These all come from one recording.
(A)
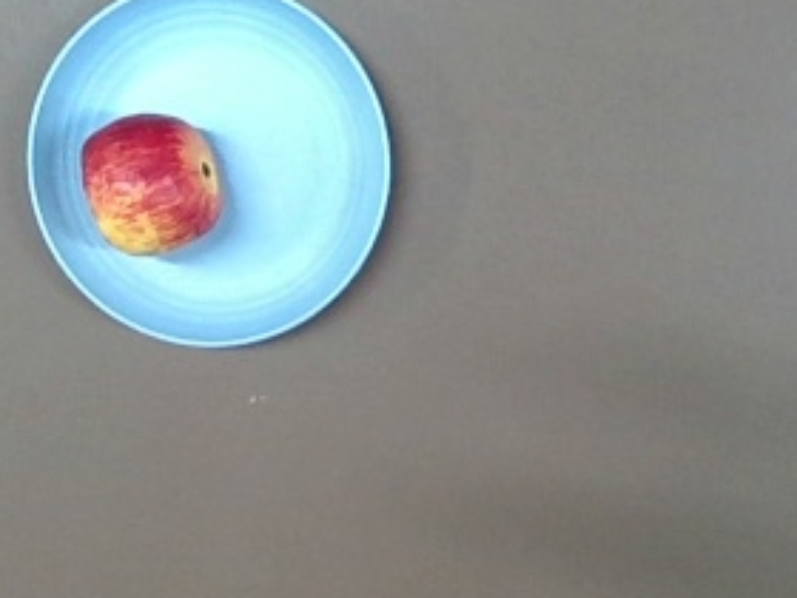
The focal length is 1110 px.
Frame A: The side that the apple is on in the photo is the left.
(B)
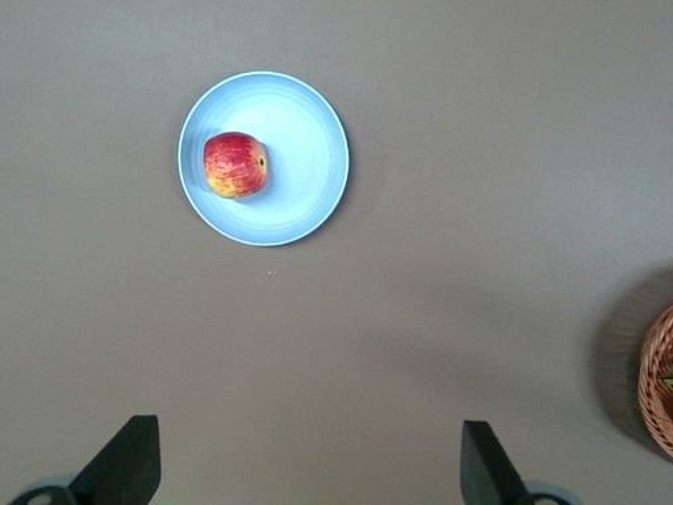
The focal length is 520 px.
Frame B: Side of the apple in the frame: left.
